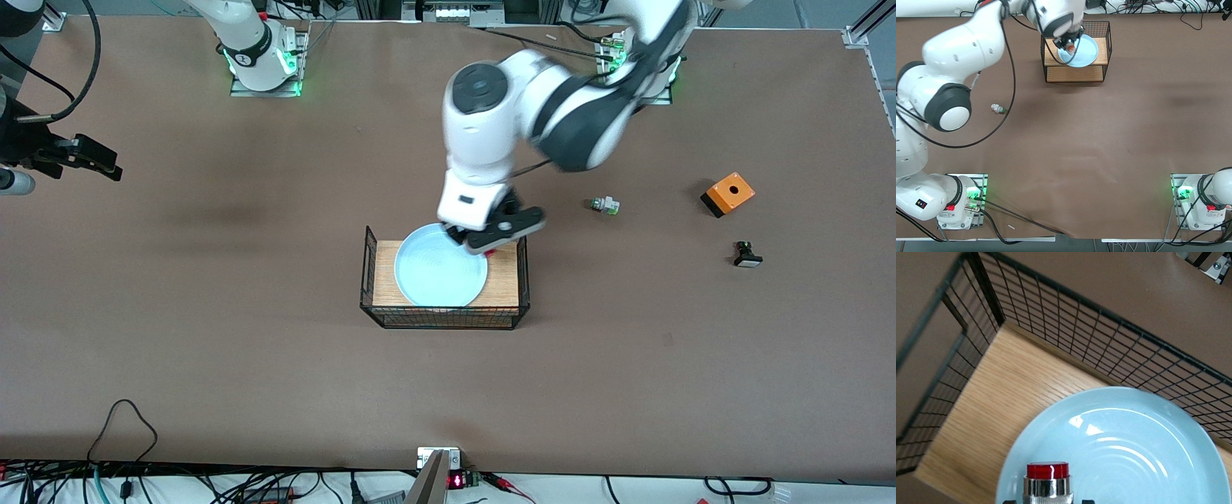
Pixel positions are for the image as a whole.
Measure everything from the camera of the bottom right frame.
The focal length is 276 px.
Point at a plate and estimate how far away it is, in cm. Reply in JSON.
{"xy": [1157, 480], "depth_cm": 22.8}
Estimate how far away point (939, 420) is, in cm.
38.2
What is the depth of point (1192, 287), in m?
0.417
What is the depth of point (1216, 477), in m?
0.220
